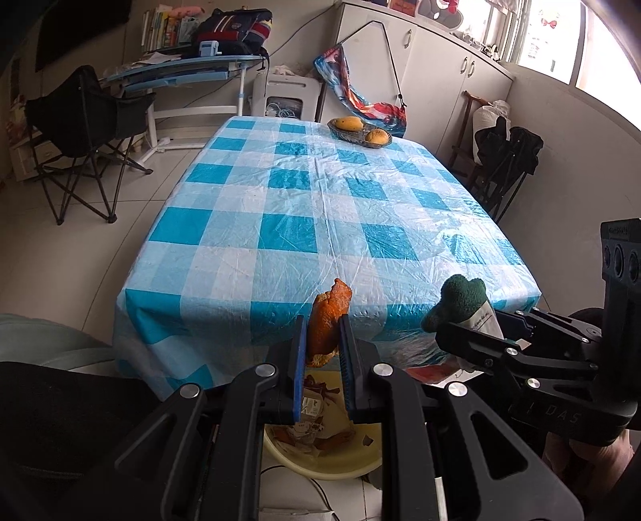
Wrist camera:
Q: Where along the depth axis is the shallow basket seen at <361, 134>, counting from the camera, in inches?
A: Approximately 18.9 in.
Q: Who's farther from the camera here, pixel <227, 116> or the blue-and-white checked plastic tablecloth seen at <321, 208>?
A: Pixel <227, 116>.
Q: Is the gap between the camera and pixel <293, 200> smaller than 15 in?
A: Yep.
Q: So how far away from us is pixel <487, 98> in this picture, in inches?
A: Approximately 41.7 in.
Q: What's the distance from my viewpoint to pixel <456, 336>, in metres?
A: Approximately 0.122 m.
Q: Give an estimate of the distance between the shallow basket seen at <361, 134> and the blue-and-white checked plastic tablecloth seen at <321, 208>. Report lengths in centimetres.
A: Approximately 30.4 cm.
